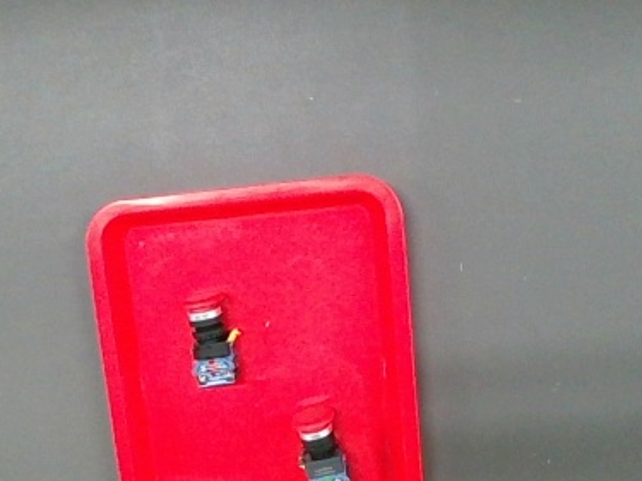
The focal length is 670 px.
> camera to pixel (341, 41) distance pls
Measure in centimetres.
It's roughly 56 centimetres from the lens.
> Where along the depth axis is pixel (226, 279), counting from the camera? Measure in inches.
Approximately 23 inches.
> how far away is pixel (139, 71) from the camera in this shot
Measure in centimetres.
Around 57 centimetres.
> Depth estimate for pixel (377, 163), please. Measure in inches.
It's roughly 22 inches from the lens.
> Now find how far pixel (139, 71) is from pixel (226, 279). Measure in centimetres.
Close to 19 centimetres.
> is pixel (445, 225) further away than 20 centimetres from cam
Yes
